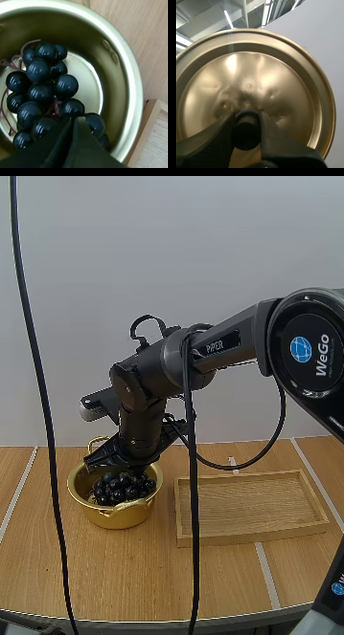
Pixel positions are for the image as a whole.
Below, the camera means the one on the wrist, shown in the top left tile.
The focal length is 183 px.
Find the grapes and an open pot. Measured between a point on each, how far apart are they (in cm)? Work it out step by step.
Grapes: pixel (40, 71), depth ≈ 15.3 cm
Open pot: pixel (131, 83), depth ≈ 14.9 cm
Offset across the image ≈ 7.7 cm
Depth offset = 15.3 - 14.9 = 0.4 cm
Distance = √(offset across the image² + depth offset²) = √(7.7² + 0.4²) = 7.7 cm
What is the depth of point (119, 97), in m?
0.17
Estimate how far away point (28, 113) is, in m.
0.14
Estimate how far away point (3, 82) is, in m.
0.20
